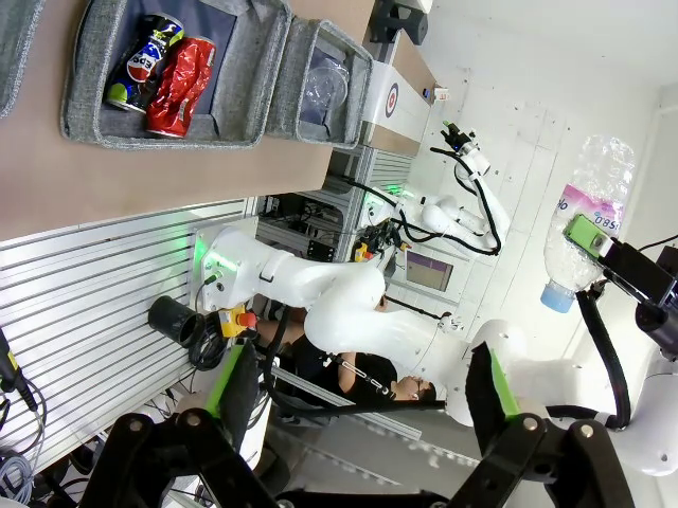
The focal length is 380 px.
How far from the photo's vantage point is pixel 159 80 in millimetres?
384

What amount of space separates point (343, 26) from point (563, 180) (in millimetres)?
2798

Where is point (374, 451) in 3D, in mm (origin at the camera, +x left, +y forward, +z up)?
(-287, 3244, -1782)

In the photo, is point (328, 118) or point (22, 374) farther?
point (328, 118)

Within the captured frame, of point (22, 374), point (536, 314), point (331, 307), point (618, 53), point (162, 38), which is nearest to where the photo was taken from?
point (162, 38)

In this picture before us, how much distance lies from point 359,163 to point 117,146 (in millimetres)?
1641

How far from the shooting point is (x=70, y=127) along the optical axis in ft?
0.977

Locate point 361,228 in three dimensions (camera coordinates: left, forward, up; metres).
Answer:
(-0.094, 1.964, 0.158)

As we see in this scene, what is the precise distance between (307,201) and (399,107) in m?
0.766

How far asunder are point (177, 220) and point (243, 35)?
39.9cm

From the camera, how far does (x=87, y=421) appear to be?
0.625 meters

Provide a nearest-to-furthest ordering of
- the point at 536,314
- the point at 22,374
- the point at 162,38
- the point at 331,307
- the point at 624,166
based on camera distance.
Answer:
the point at 624,166 < the point at 162,38 < the point at 22,374 < the point at 331,307 < the point at 536,314

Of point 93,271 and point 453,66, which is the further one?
point 453,66

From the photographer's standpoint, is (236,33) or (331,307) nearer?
(236,33)

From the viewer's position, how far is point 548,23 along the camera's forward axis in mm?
2479

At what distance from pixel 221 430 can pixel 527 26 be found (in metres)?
3.589

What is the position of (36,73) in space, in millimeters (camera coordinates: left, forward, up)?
(293, 249, 177)

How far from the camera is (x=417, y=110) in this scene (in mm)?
2331

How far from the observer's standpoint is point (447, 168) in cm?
307.0

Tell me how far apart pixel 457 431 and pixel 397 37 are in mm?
3553

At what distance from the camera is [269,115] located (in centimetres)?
61.9

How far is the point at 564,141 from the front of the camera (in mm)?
2763

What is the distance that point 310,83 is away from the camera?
28.10 inches
